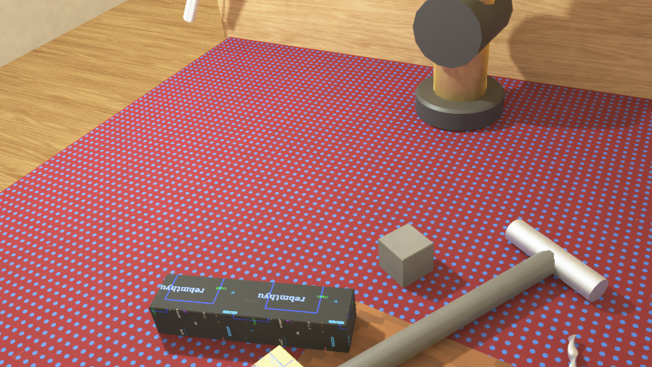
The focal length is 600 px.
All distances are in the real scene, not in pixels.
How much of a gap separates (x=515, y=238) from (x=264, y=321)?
0.916 ft

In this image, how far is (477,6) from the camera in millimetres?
745

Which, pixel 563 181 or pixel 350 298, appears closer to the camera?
pixel 350 298

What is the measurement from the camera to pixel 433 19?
77.1cm

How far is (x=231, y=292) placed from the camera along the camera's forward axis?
1.904ft

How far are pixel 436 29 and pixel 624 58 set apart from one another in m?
0.293

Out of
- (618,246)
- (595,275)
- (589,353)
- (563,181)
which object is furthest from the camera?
(563,181)

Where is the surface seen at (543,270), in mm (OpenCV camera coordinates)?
(215, 86, 593)

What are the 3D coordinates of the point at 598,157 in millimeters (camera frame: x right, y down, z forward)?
(348, -33, 766)

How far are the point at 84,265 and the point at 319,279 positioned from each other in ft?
0.899

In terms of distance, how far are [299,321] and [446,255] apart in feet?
0.635

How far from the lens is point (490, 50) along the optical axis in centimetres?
94.3

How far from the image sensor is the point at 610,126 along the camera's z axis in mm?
819

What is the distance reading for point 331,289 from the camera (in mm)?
572

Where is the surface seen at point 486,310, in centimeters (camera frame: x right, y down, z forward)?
(15.2, 12.1, 56.8)

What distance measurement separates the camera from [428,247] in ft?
1.993

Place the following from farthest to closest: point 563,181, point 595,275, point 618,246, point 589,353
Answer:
point 563,181, point 618,246, point 595,275, point 589,353

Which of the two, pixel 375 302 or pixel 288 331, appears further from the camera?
pixel 375 302

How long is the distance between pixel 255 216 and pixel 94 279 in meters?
0.195

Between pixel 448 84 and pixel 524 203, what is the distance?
212 millimetres

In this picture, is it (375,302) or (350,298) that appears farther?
(375,302)

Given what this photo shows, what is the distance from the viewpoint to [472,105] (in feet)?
2.715

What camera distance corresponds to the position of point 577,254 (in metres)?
0.635
